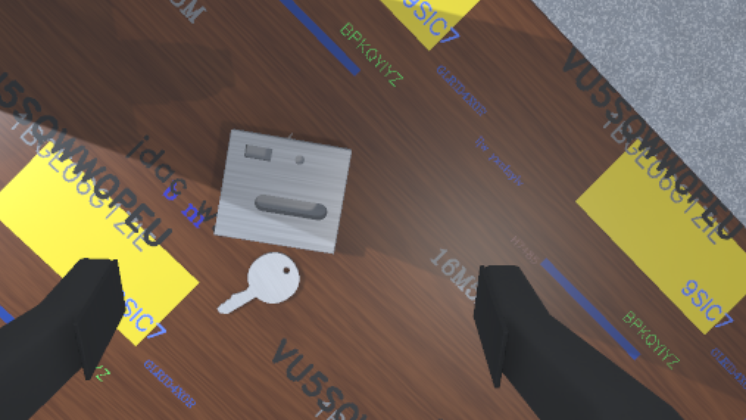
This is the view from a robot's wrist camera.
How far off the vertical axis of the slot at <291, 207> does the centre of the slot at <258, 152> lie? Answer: 3.4 cm
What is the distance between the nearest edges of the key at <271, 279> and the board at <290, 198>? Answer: 0.7 cm
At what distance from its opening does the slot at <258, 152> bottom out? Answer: 0.8 cm
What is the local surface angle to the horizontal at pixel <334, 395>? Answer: 0°
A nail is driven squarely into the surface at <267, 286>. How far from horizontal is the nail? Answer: 90°
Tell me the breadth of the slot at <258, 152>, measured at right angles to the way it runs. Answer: 0.7 cm
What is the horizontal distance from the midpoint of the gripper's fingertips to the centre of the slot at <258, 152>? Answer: 3.2 cm
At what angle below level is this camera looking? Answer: 79°
